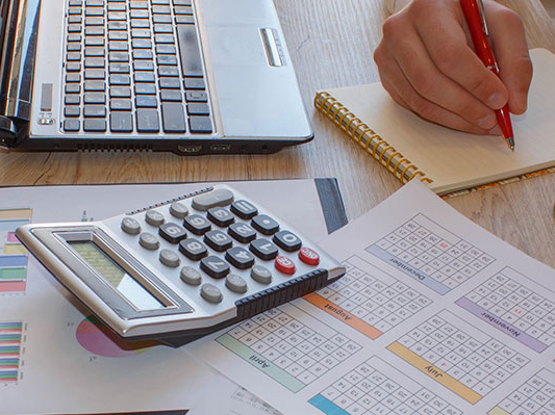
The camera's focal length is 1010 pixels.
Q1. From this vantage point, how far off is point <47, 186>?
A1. 63.0 cm

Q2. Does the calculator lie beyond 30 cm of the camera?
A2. yep

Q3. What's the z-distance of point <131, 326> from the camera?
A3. 49.3 cm

